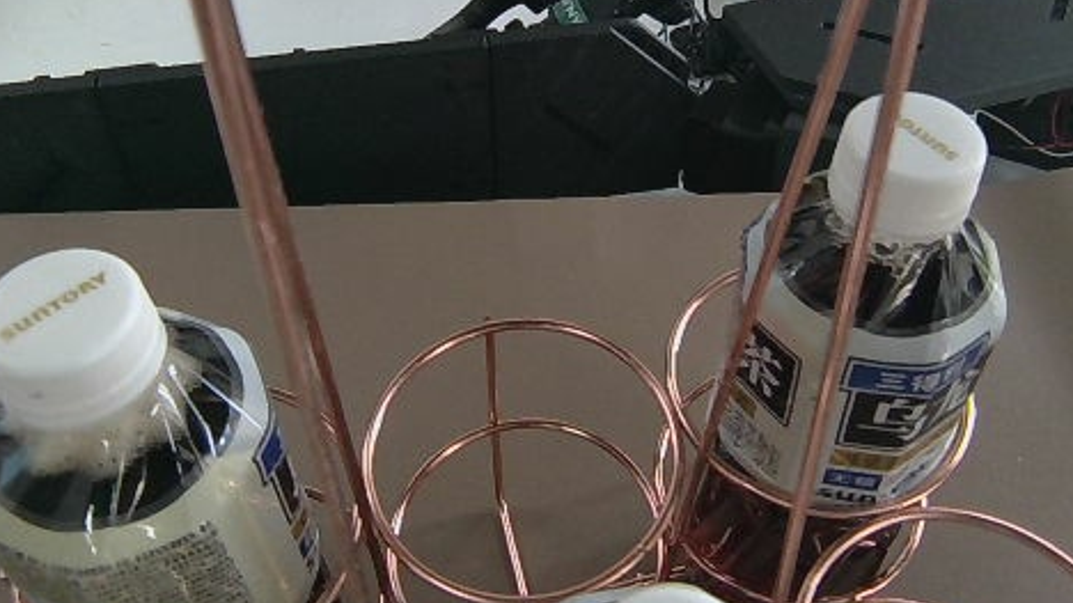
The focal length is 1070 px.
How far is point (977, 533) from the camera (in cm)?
39.4
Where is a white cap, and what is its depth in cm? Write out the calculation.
Pixel: (67, 335)
Edge pixels: (30, 260), (107, 416)
Size in the image = sqrt((107 - 30)^2 + (416 - 260)^2) = 174 px
Real size: about 3.3 cm
Distance from the camera = focal length * real size / size in the image = 1070 * 3.3 / 174 = 20.3 cm
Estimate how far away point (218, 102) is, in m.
0.129
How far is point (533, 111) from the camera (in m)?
0.550
